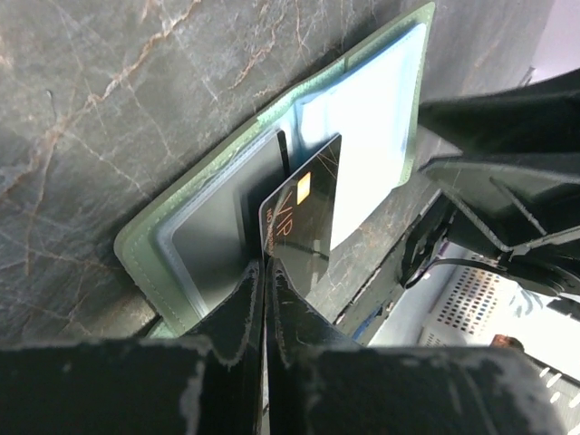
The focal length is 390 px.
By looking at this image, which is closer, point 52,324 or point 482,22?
point 52,324

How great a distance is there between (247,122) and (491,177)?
14.4 cm

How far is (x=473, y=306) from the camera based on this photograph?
725 mm

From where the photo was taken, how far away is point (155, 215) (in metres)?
0.102

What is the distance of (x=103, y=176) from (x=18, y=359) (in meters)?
0.065

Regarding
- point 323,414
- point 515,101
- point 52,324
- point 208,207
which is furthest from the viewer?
point 515,101

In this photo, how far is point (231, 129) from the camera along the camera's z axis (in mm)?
118

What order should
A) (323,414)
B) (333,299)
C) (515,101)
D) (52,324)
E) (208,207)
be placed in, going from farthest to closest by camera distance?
(333,299), (515,101), (208,207), (52,324), (323,414)

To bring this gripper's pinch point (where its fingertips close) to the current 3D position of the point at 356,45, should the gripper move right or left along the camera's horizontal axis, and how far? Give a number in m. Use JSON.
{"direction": "right", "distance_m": 0.034}

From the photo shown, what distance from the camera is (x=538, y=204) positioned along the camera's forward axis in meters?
0.218

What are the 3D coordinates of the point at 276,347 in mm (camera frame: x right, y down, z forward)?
(-2, 23, 70)

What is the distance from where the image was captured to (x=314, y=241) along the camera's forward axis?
0.585ft

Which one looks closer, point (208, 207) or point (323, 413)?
point (323, 413)

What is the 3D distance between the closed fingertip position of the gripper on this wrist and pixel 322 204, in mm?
39

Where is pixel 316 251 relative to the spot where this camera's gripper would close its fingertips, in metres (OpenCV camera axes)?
(0.022, -0.003, 0.037)

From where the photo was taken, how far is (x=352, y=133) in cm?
16.4

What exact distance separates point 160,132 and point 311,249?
9.9cm

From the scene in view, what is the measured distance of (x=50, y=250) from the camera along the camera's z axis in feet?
0.280

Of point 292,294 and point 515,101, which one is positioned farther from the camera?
point 515,101

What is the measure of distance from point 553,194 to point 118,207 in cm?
21.5

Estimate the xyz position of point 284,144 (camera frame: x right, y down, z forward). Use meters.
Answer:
(-0.002, -0.025, 0.135)

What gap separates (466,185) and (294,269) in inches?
4.24

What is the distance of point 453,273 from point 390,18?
71.3cm

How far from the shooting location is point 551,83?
0.221m

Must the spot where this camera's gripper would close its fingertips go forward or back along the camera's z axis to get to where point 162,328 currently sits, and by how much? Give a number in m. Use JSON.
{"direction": "back", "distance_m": 0.021}

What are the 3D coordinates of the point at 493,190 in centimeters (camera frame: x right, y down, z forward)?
(10.8, -1.4, 21.3)

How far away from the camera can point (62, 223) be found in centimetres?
8.5
